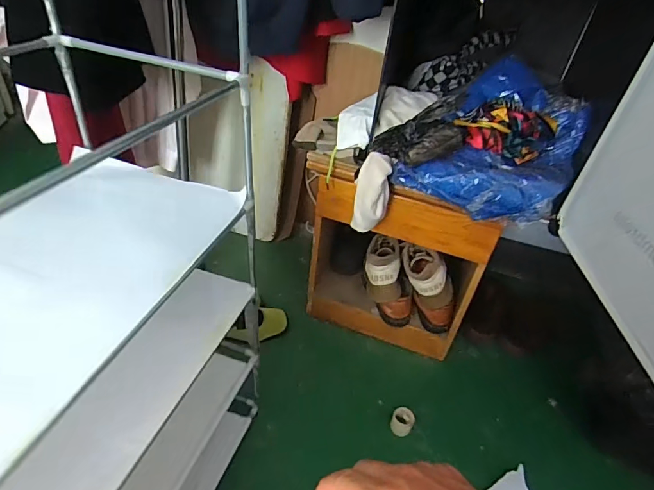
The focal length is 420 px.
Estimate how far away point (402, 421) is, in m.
0.907
